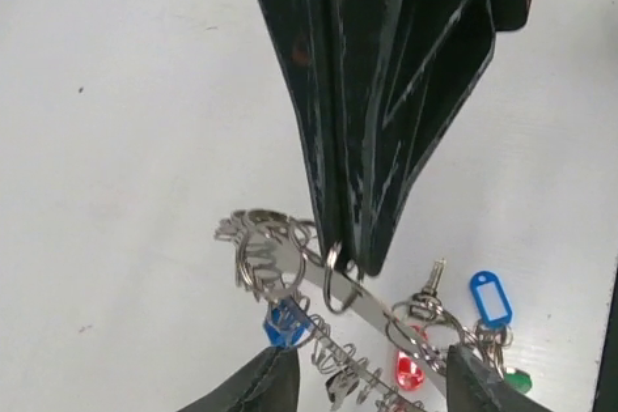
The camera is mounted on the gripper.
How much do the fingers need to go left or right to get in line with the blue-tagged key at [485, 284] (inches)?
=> 3.3 inches to the right
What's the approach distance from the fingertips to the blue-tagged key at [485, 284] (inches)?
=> about 7.8 inches
